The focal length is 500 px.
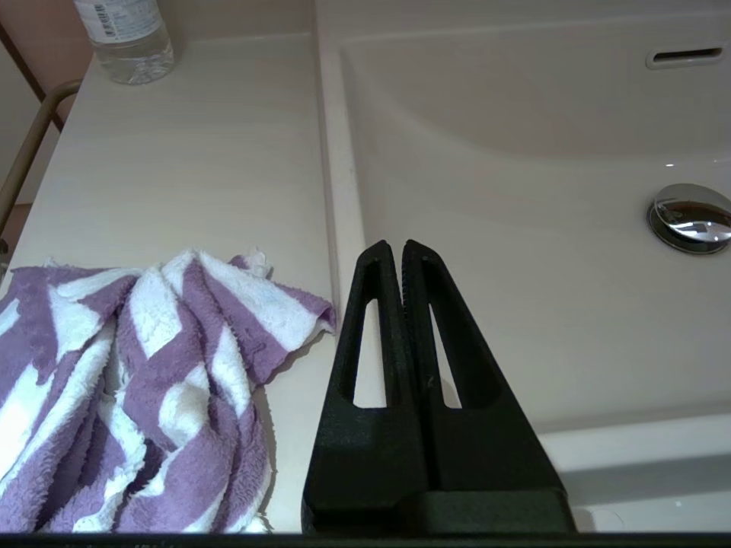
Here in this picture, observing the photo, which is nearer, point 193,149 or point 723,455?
point 723,455

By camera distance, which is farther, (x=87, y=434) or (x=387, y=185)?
(x=387, y=185)

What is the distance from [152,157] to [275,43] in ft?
0.614

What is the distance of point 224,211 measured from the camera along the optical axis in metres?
0.354

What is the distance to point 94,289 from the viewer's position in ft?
0.855

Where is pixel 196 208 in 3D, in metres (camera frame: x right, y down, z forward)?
(-0.122, -0.048, 0.357)

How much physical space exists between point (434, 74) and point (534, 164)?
120mm

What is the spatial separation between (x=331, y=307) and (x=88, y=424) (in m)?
0.132

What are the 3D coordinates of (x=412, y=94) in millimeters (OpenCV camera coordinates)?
(40, -154, 428)

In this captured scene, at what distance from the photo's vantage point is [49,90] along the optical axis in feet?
1.703

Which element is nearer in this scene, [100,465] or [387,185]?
[100,465]

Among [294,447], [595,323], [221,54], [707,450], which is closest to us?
[707,450]

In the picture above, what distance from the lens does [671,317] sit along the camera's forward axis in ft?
1.168

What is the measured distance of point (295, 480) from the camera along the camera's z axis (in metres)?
0.235

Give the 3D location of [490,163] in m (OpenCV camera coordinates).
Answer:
(0.113, -0.100, 0.453)

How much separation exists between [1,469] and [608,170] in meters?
0.482

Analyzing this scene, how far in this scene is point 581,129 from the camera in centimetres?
44.7

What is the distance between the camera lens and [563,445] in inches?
7.58

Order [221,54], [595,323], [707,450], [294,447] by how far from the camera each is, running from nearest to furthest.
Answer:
[707,450]
[294,447]
[595,323]
[221,54]

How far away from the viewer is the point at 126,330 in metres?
0.246

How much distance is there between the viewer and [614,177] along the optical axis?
441 mm

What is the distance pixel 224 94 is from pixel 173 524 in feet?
1.188

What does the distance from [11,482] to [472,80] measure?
0.413m
